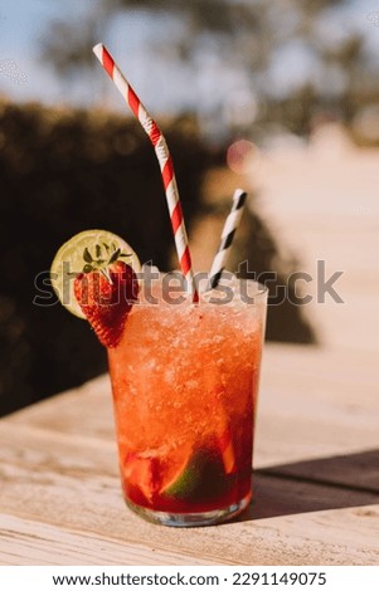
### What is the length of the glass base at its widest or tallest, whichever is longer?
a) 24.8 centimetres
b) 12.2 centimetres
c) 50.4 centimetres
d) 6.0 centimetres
d) 6.0 centimetres

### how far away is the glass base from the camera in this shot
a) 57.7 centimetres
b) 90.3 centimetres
a) 57.7 centimetres

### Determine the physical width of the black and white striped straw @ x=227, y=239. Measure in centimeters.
0.6 centimetres

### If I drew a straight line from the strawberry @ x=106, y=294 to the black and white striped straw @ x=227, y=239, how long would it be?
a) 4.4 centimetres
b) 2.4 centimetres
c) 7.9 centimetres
c) 7.9 centimetres

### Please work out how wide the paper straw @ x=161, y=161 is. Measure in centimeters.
0.5 centimetres

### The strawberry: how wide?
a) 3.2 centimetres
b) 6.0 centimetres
a) 3.2 centimetres

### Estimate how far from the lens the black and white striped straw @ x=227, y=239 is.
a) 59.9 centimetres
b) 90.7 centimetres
a) 59.9 centimetres

